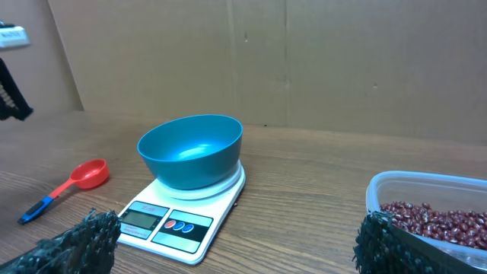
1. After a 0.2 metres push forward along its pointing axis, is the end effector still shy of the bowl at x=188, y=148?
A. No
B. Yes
B
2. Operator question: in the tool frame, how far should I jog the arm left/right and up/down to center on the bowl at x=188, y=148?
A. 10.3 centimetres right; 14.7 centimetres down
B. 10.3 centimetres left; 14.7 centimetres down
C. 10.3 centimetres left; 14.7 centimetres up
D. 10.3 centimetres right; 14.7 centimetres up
B
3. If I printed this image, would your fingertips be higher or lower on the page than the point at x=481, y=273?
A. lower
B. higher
B
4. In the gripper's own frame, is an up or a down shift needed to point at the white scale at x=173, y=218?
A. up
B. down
B
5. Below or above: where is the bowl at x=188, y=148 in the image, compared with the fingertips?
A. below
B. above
B
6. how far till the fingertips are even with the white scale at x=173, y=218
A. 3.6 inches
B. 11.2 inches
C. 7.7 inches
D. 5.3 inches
C
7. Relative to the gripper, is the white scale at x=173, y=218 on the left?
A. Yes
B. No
A
